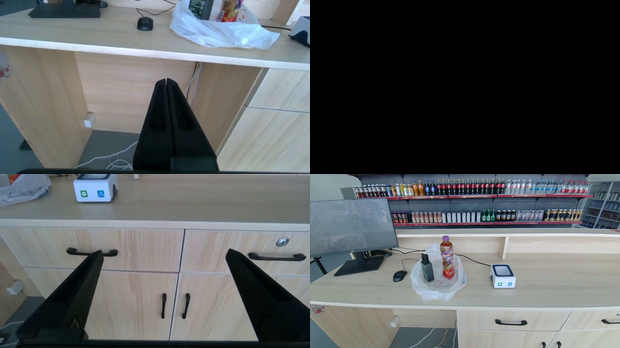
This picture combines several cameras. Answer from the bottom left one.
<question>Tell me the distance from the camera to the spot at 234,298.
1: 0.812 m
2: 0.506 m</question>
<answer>2</answer>
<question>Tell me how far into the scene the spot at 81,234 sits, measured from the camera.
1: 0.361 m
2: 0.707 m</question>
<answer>1</answer>
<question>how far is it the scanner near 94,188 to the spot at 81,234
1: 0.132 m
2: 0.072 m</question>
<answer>1</answer>
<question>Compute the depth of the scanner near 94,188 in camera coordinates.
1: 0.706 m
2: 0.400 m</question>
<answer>2</answer>
